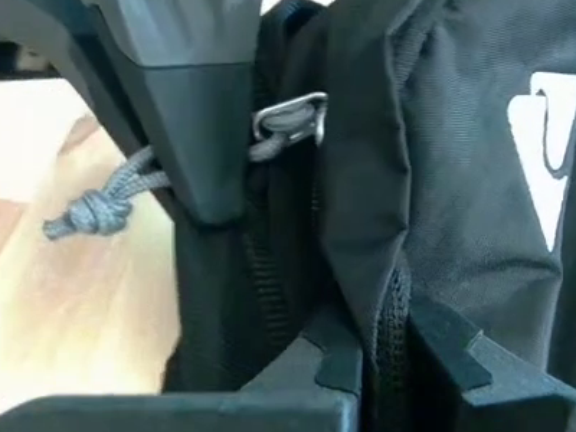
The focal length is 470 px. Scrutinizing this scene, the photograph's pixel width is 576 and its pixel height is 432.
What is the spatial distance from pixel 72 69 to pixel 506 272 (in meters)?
0.119

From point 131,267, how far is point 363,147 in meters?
0.116

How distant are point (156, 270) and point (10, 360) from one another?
52 mm

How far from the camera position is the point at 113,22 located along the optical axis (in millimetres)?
89

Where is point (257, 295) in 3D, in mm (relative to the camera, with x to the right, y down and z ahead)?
(-7, 18, 107)

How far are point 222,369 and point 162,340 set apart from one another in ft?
0.213

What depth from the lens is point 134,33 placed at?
0.088 metres

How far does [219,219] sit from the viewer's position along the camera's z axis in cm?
10.3

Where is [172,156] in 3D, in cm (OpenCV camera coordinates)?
(-2.3, -1.2, 9.5)

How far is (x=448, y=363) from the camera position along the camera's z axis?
0.062 metres

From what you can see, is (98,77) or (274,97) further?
(274,97)

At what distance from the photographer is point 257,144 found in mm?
108

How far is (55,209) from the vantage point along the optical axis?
0.610ft

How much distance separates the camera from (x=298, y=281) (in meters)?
0.106

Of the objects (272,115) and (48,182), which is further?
(48,182)

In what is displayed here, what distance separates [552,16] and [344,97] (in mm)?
98

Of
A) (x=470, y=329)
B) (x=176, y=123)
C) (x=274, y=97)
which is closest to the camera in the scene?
(x=470, y=329)

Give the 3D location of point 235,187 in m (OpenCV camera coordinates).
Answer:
(-0.011, -0.006, 0.104)

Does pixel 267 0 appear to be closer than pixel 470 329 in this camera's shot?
No

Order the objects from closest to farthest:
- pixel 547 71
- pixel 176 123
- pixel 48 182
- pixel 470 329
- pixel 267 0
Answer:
1. pixel 470 329
2. pixel 176 123
3. pixel 547 71
4. pixel 48 182
5. pixel 267 0

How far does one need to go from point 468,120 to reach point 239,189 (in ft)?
0.207

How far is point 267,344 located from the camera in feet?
0.346

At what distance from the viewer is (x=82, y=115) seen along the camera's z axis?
0.706 ft
